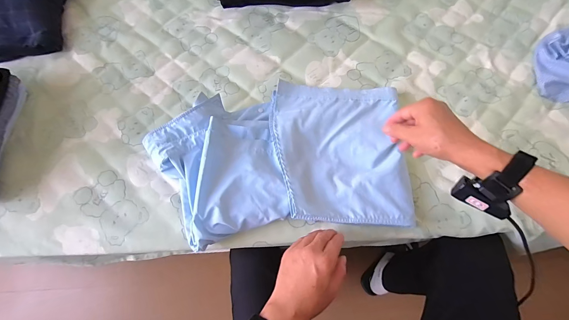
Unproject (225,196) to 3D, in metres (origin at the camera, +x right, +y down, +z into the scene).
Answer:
(-0.106, 0.066, 0.488)

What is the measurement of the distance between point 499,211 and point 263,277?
0.42m

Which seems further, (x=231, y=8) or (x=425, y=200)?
(x=231, y=8)

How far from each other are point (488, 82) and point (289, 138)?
0.50 metres

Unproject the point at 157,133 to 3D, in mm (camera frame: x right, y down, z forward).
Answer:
(-252, -53, 539)

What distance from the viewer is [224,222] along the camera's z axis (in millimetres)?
476

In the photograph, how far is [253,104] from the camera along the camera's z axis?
62.4 cm

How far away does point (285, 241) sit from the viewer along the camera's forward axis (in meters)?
0.51

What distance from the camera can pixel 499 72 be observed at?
2.124 ft

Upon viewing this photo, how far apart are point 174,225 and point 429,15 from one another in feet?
2.64

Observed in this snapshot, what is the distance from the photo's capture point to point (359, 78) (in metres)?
0.65

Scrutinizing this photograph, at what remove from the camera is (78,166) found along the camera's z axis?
580 mm

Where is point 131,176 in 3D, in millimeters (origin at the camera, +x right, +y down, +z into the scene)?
(-318, 35, 563)

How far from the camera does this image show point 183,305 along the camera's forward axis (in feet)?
5.08

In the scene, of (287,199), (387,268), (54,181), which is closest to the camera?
(287,199)

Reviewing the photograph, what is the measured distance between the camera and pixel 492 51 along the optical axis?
26.32 inches

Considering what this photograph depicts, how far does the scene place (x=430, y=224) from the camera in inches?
20.35

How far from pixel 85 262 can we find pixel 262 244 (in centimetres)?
42.7

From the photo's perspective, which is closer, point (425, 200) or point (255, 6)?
point (425, 200)

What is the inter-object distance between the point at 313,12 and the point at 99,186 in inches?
25.93

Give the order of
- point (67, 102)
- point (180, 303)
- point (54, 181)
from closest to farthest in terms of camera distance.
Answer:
point (54, 181) < point (67, 102) < point (180, 303)

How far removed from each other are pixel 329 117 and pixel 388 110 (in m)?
0.13

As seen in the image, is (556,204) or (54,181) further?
(54,181)
